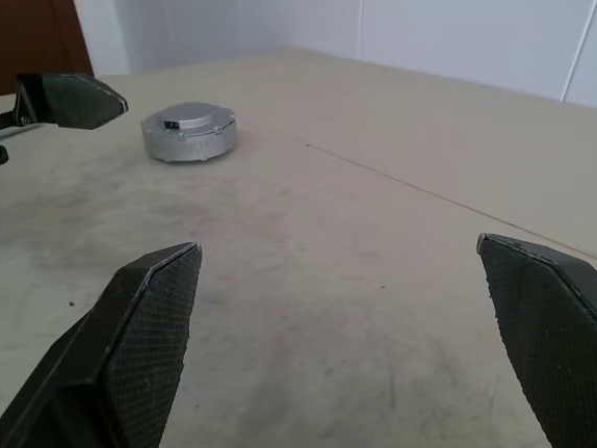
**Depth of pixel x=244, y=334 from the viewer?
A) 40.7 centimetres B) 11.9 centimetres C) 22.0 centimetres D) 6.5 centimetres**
C)

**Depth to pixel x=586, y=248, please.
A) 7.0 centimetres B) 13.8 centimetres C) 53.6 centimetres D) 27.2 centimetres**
D)

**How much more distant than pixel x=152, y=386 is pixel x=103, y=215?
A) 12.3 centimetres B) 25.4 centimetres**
B)

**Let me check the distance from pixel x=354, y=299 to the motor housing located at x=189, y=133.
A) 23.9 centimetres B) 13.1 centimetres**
A)

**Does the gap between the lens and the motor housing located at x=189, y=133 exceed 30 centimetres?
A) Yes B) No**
A)

